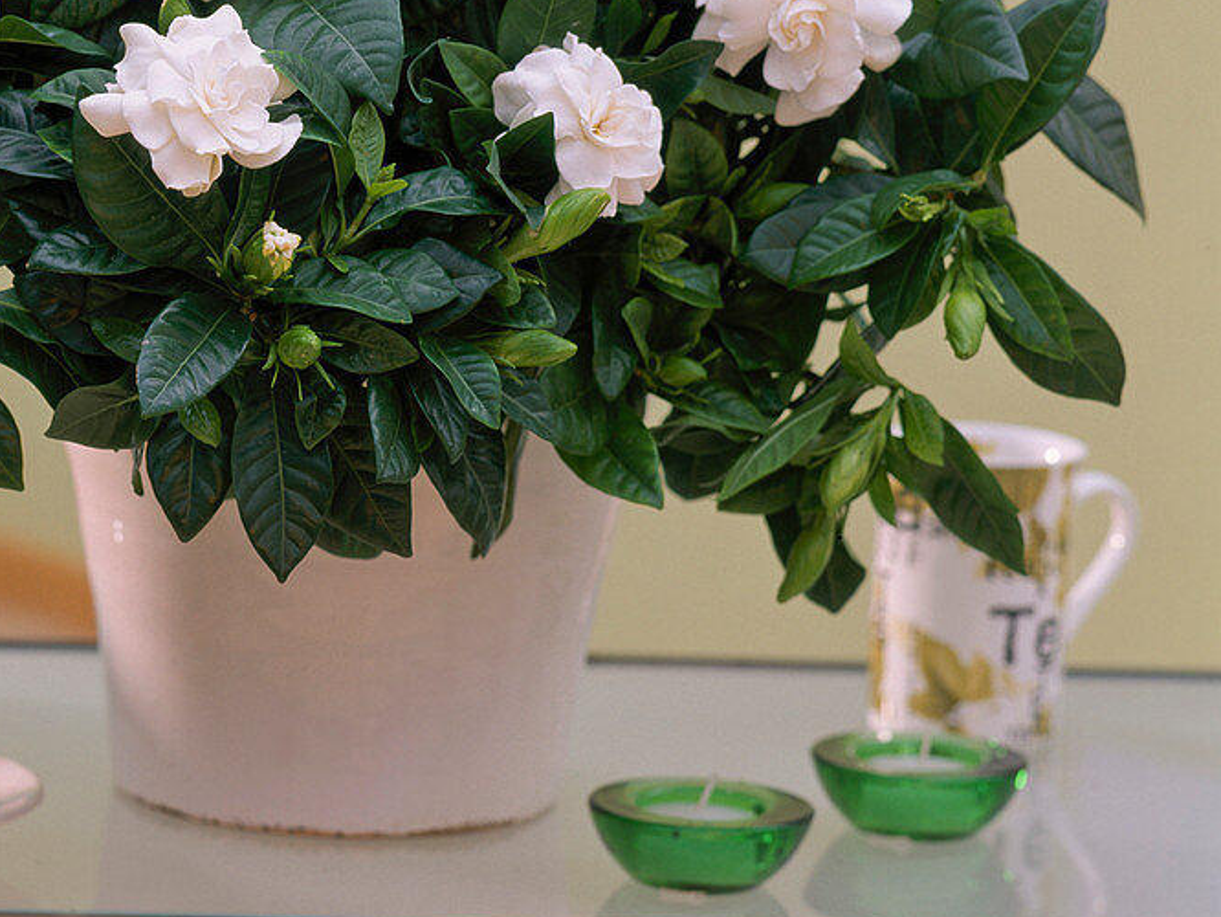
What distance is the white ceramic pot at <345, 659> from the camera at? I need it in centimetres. 110.3 centimetres
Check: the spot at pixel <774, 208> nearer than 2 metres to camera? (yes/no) yes
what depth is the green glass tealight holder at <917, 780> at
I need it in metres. 1.145 metres
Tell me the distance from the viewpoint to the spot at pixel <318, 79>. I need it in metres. 0.999 metres
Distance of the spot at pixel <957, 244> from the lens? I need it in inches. 41.7 inches
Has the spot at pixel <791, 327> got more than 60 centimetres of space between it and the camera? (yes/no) yes
